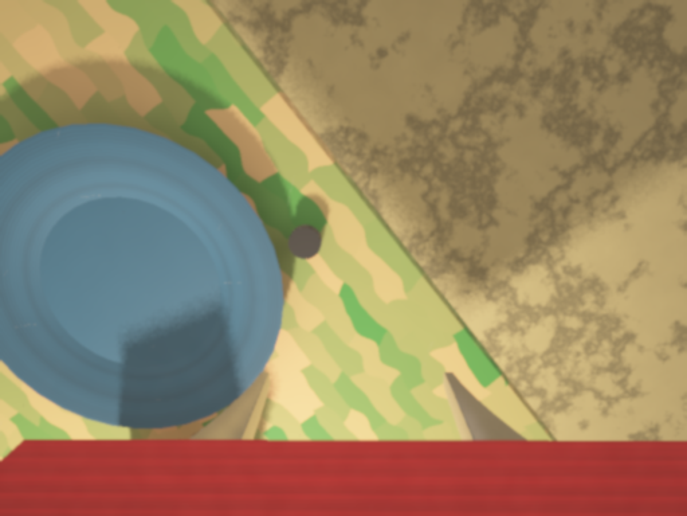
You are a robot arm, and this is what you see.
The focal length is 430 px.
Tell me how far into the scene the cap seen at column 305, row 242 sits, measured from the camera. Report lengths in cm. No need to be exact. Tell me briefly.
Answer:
Its depth is about 34 centimeters.
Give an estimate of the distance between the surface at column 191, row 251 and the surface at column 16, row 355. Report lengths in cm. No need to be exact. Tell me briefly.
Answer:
Approximately 18 centimeters.
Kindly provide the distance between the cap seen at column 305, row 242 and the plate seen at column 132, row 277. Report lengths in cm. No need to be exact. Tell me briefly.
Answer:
About 15 centimeters, straight-line.
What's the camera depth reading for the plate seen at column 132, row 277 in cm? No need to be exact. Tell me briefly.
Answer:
The camera is 36 centimeters from the plate seen at column 132, row 277.
